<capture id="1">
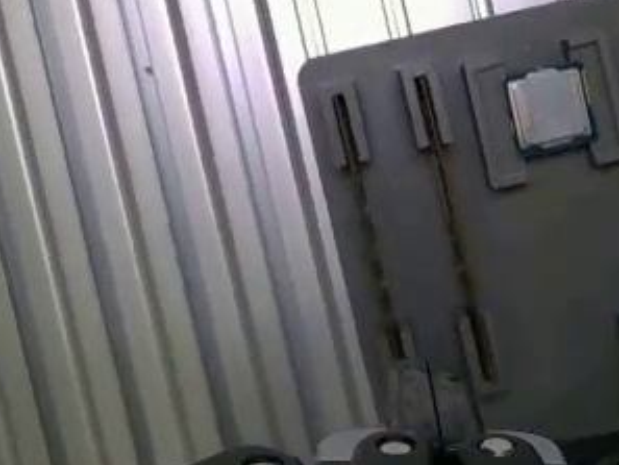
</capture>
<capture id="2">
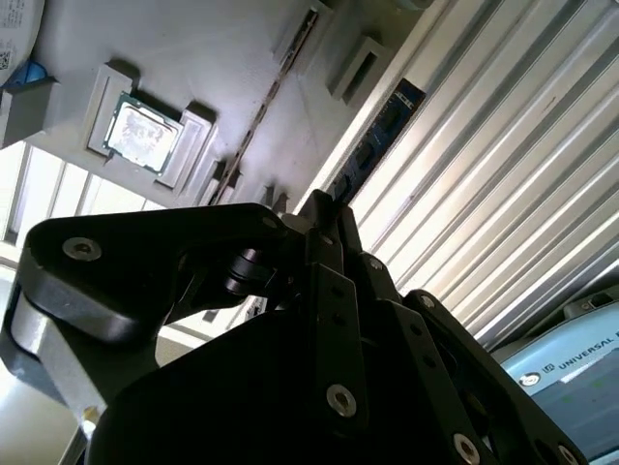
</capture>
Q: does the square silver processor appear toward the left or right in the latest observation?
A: left
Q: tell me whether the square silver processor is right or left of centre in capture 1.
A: right
